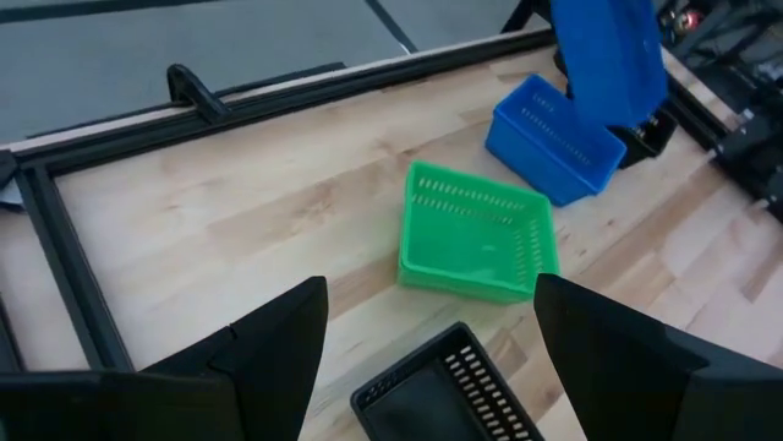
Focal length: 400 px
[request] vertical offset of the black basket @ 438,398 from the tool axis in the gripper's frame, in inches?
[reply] About 7.9 inches down.
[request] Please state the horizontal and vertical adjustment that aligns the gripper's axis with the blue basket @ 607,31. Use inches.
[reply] Aligning the claw with the blue basket @ 607,31 in the gripper's own frame takes 8.5 inches to the right and 4.2 inches up.
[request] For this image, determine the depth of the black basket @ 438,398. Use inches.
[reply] Close to 13.4 inches.
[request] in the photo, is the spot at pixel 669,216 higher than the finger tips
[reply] Yes.
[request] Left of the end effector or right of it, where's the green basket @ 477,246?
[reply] For the green basket @ 477,246, it's right.
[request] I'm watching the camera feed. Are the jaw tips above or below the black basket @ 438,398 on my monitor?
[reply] In the frame, the jaw tips are above the black basket @ 438,398.
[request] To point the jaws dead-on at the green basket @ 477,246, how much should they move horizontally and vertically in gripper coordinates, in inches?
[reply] The gripper should go 3.1 inches to the right and 4.5 inches down.
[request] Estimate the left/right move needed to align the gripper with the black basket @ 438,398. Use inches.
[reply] That's 1.0 inches to the right.
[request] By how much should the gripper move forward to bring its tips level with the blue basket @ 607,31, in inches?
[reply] Estimated 14.7 inches.
